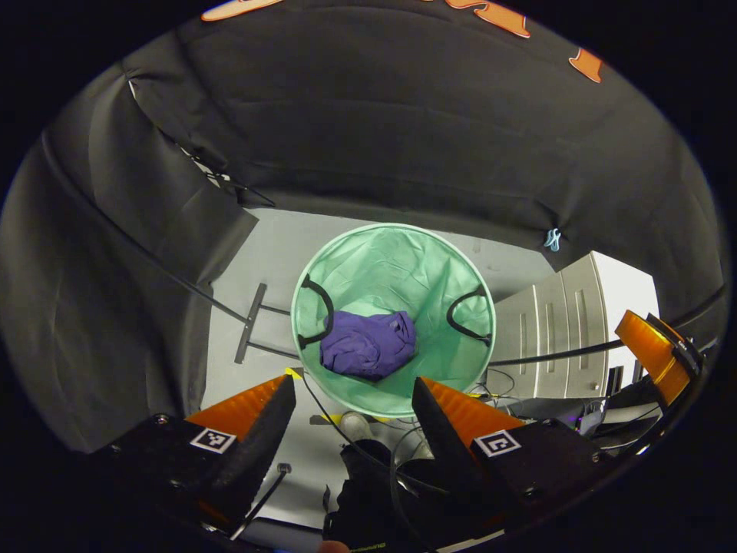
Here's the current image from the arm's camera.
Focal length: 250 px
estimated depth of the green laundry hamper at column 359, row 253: 48.5 centimeters.
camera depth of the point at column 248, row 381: 70.4 centimeters.
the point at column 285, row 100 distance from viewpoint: 48.0 centimeters.
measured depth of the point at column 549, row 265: 105.3 centimeters.
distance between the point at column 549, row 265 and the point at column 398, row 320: 95.0 centimeters.
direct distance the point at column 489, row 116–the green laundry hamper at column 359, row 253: 58.8 centimeters.
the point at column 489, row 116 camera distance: 48.7 centimeters.
